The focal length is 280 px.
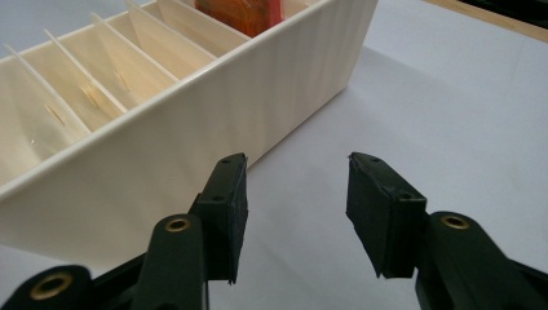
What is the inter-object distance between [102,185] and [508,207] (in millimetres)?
213

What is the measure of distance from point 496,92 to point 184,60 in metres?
0.245

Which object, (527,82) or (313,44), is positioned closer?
(313,44)

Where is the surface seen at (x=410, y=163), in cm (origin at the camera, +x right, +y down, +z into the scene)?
(9.1, 0.6, 18.6)

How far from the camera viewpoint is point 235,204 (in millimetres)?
75

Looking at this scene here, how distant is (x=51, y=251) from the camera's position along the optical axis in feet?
0.317

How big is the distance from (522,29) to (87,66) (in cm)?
43.3

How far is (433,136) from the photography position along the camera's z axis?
200 millimetres

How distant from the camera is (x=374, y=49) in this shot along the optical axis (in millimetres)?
261

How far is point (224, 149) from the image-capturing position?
0.452 feet

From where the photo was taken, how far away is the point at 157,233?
0.064m

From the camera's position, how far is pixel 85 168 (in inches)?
3.22

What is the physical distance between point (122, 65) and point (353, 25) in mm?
152

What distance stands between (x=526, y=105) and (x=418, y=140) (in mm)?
103

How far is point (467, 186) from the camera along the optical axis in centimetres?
17.6

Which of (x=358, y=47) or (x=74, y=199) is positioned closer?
(x=74, y=199)

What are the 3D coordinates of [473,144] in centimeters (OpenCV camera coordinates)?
(14.1, -0.8, 19.6)

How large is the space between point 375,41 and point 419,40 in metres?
0.043

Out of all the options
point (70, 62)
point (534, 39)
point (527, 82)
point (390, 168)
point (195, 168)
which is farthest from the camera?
point (534, 39)

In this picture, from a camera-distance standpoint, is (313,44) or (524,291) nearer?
(524,291)

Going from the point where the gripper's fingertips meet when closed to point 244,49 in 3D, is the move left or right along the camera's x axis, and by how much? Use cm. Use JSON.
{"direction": "left", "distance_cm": 1.9}

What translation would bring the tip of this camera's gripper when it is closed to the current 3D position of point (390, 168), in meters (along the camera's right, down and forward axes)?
(0.026, -0.002, -0.028)

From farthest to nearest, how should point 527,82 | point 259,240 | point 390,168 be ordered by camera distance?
point 527,82
point 259,240
point 390,168

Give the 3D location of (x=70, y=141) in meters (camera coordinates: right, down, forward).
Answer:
(-0.138, -0.009, 0.189)

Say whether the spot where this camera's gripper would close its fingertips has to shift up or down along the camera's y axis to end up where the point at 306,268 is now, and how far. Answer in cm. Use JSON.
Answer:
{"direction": "down", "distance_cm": 5.3}

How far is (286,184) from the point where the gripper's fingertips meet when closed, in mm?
64

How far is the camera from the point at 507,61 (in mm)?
252
